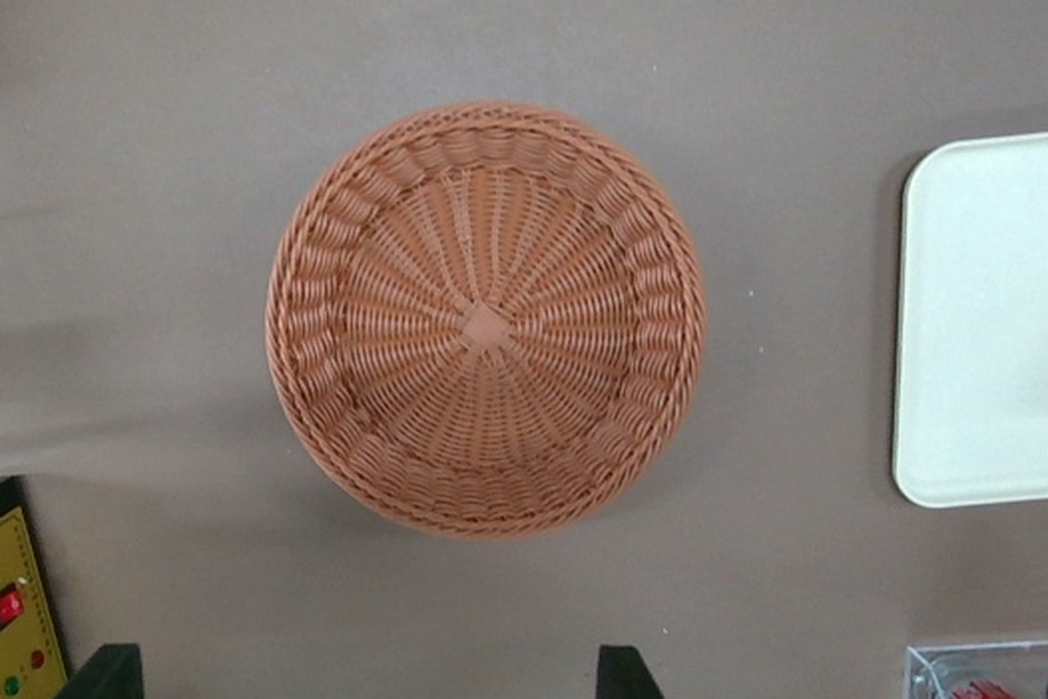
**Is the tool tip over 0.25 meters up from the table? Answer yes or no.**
yes

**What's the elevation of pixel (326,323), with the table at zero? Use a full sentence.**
Pixel (326,323) is 0.020 meters above the table.

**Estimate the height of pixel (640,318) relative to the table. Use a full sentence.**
Measured up from the table, pixel (640,318) is at 0.021 meters.

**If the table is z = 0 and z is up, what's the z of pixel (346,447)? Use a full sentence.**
Relative to the table, the height of pixel (346,447) is 0.039 meters.

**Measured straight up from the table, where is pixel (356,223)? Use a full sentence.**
Relative to the table, the height of pixel (356,223) is 0.023 meters.

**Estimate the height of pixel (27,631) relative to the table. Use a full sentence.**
Relative to the table, the height of pixel (27,631) is 0.050 meters.

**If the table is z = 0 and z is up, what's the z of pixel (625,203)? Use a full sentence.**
Measured up from the table, pixel (625,203) is at 0.036 meters.

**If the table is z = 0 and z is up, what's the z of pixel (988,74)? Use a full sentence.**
Measured up from the table, pixel (988,74) is at 0.000 meters.

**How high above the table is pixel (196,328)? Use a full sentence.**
Pixel (196,328) is 0.000 meters above the table.

